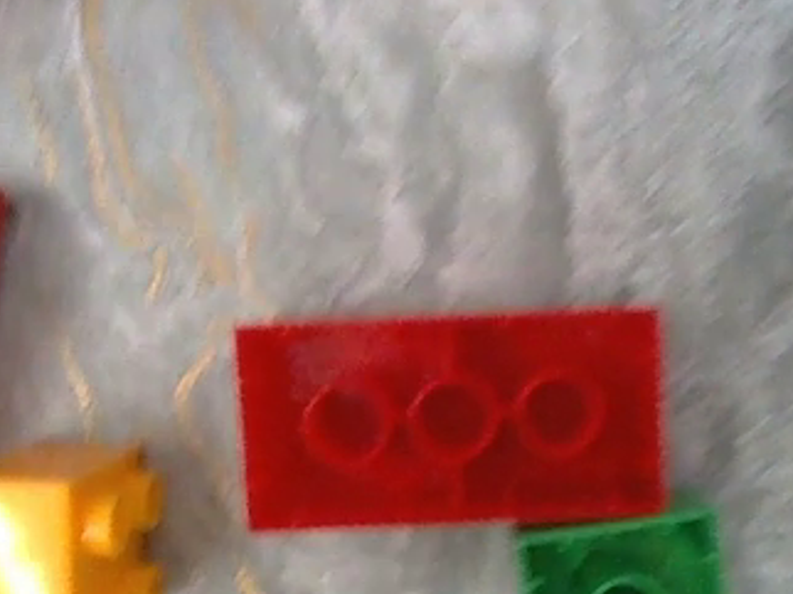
**Question:** A point further along the ray from the red brick @ (449, 420) past the yellow brick @ (48, 563) lies on which side of the yellow brick @ (48, 563), left or right?
**Answer:** Left

**Question:** If this photo were mirrored left-to-right, would the red brick @ (449, 420) then appear to the right of the yellow brick @ (48, 563)?
**Answer:** No

**Question:** If the image were displayed upside down on a monitor, which of the red brick @ (449, 420) or the yellow brick @ (48, 563) would a viewer see further up the screen?
**Answer:** The yellow brick

